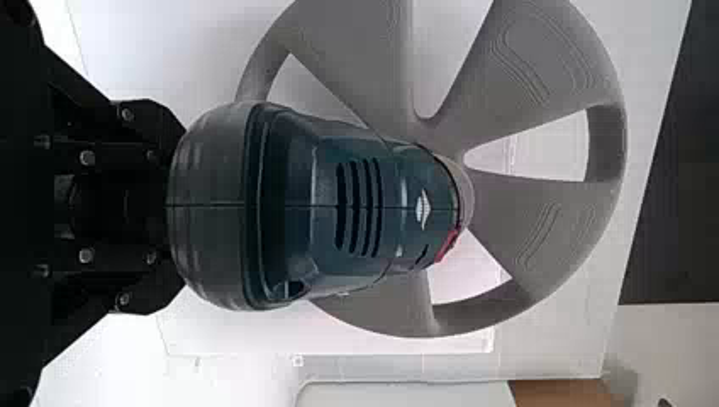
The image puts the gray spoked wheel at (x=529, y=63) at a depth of twenty-three centimetres.
